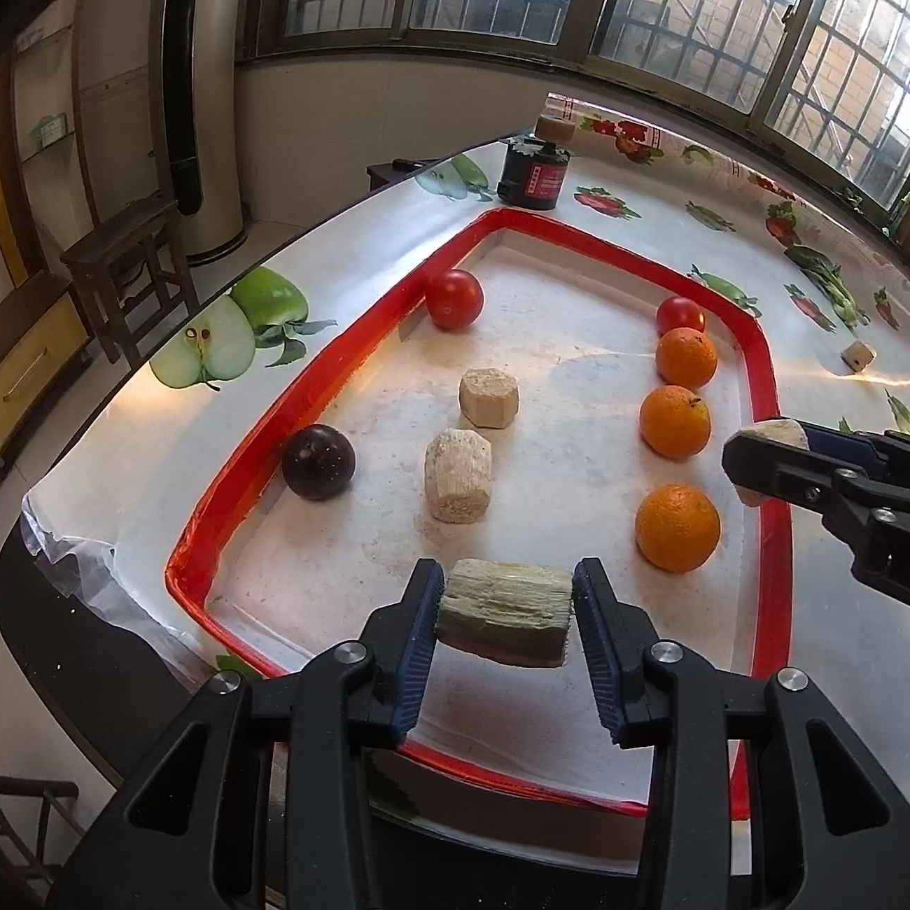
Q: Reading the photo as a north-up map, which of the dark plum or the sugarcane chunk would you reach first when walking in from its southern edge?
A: the sugarcane chunk
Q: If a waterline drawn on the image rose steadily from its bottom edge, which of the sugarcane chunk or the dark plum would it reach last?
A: the dark plum
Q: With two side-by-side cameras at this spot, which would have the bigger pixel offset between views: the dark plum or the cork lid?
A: the dark plum
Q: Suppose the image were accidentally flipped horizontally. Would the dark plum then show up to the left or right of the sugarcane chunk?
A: right
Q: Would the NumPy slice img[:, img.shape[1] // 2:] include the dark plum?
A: no
